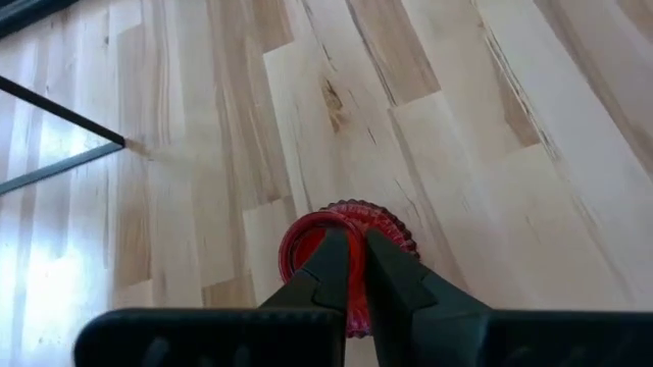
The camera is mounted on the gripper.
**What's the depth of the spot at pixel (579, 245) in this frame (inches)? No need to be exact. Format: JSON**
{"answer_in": 8}

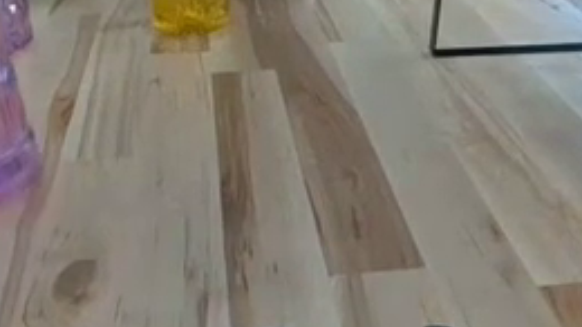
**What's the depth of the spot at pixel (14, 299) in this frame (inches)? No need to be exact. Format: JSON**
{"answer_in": 12}

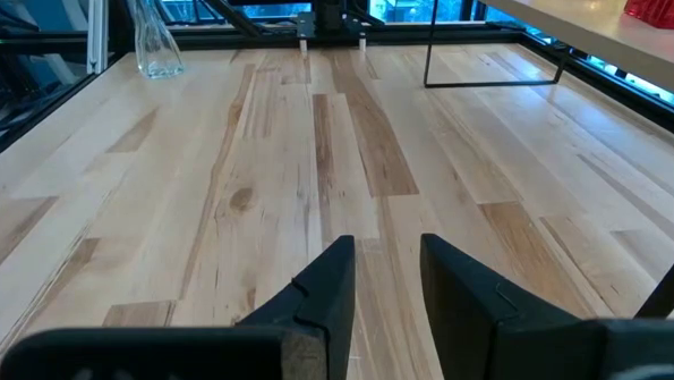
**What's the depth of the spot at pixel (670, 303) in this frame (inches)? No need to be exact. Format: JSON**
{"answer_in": 6}

